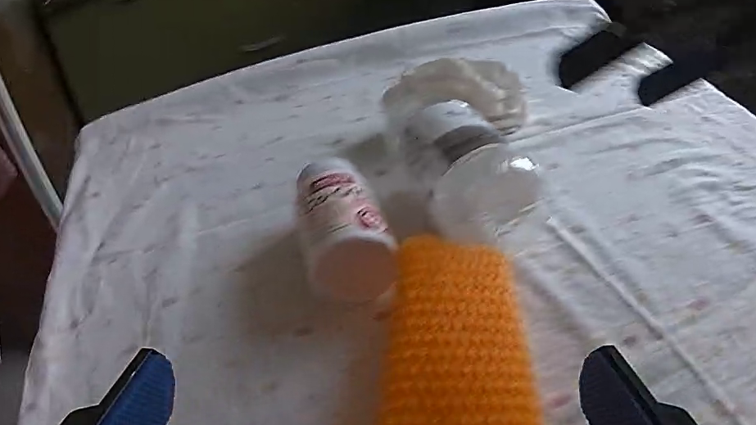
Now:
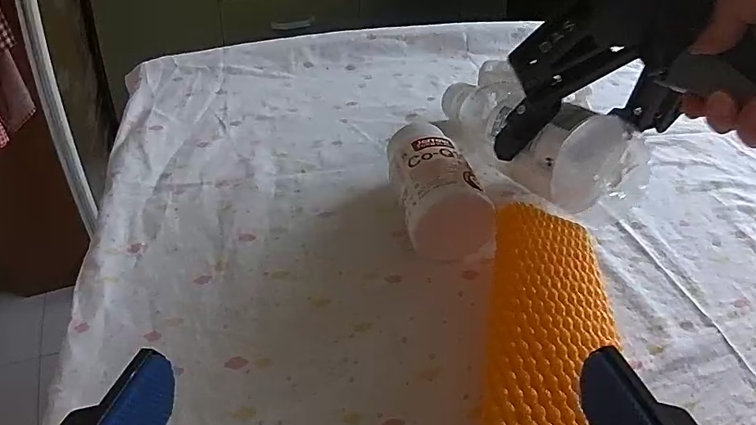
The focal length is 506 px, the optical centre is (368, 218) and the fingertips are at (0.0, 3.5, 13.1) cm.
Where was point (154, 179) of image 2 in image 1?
[92, 251]
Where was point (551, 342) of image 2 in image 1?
[444, 396]
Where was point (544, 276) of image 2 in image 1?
[442, 319]
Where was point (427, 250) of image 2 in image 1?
[333, 297]
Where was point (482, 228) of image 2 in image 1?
[383, 269]
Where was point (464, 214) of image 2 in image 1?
[359, 259]
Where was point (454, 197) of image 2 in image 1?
[344, 243]
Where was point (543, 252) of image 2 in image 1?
[443, 291]
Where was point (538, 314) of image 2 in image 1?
[432, 365]
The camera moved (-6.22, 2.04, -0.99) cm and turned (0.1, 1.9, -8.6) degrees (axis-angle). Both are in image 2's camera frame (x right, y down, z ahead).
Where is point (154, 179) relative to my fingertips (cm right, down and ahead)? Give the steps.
In image 1: (92, 251)
Lens distortion: too large to triangulate
Depth ~ 33.1 cm
Right of the camera ~ -15.0 cm
Down from the camera ~ -2.7 cm
From the fingertips = (right, down, depth) - fingertips = (-15.0, -2.7, 33.1) - (0.0, 3.5, 13.1) = (-15.0, -6.2, 20.0) cm
Would the fingertips close on that exact spot? no
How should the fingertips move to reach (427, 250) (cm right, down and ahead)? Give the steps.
In image 1: (333, 297)
Lens distortion: small
Without the rotation = (333, 297) rotated by (-0.1, -1.9, 8.6) degrees = (305, 291)
Parallax in x = 305 - 427 = -122 px
Pixels from centre = 305 - 368 = -63 px
Depth = (focal length * move right - pixels from centre * move ahead) / parallax = (506 * (-6.22) - (-63) * (-0.99)) / (-122) = (-3147.32 - 62.37) / (-122) = -3209.69 / (-122) = 26.3 cm
Right of the camera = (x - centre x) * depth / focal length = (427 - 368) * 26.3 / 506 = 3.1 cm
Down from the camera = (y - centre y) * depth / focal length = (250 - 218) * 26.3 / 506 = 1.7 cm
From the fingertips = (right, down, depth) - fingertips = (3.1, 1.7, 26.3) - (0.0, 3.5, 13.1) = (3.1, -1.8, 13.2) cm
Would the fingertips close on that exact spot? no
